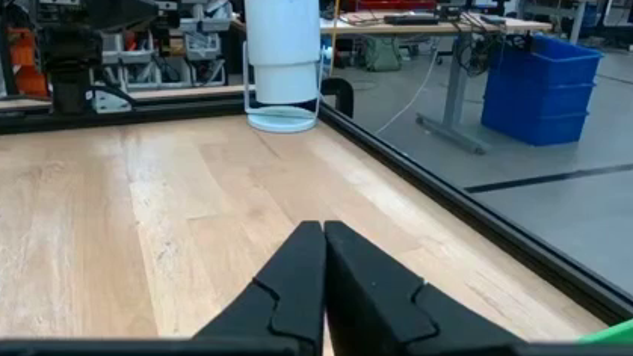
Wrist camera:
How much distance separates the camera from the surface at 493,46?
3192 mm.
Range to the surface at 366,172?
593 mm.
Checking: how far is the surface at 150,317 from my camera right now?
341 mm.
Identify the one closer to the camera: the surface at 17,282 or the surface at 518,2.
The surface at 17,282.
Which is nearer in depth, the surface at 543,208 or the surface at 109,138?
The surface at 109,138.
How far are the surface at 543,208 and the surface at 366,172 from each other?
2064 mm.
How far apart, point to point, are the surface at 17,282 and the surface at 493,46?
3269 mm.
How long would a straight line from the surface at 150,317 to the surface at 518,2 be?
5657 mm.
